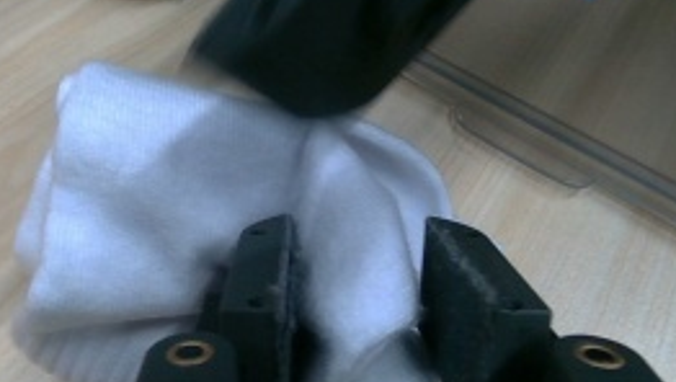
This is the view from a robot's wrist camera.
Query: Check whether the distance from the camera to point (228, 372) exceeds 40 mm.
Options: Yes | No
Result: Yes
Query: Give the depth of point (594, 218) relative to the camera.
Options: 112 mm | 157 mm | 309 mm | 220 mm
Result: 157 mm
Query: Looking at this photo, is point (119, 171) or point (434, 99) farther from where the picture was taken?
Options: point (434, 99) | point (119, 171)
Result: point (434, 99)
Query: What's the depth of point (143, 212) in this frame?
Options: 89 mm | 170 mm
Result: 89 mm
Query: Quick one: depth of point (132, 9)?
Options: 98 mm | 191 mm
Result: 191 mm
